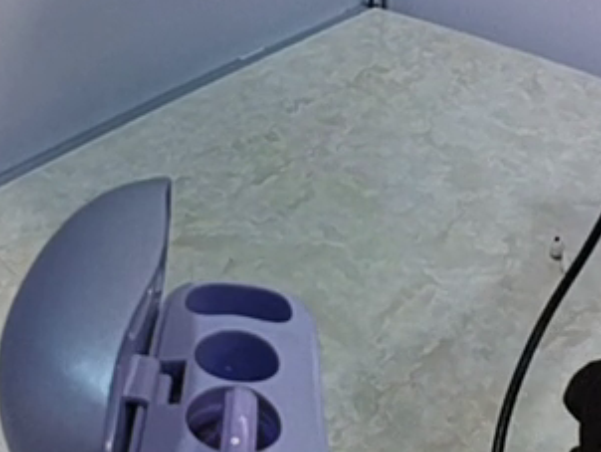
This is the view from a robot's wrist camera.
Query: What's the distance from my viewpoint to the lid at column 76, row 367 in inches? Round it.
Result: 3 in
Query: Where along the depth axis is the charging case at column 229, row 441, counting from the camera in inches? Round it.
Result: 3 in
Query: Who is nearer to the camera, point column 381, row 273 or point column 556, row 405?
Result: Point column 556, row 405
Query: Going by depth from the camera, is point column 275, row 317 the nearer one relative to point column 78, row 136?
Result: Yes
